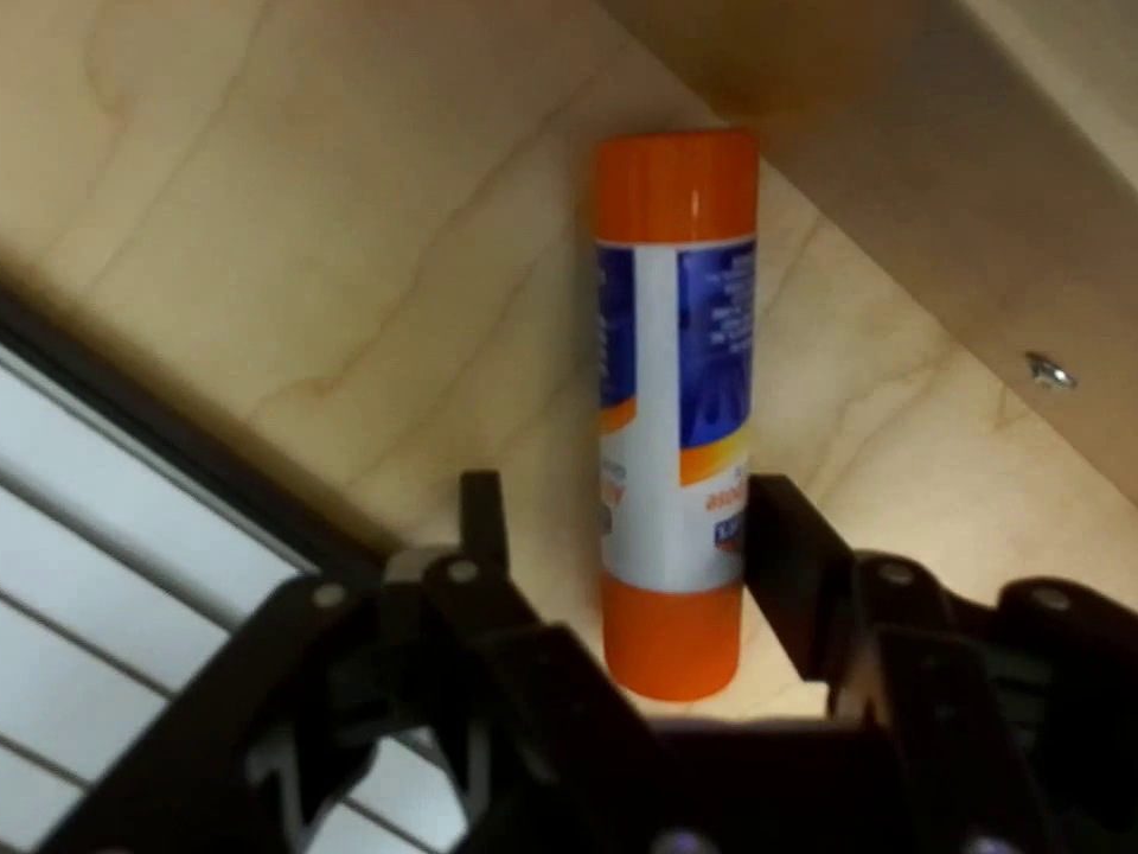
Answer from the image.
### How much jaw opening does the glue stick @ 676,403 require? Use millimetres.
Roughly 26 millimetres.

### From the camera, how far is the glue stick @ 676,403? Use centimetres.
Roughly 14.6 centimetres.

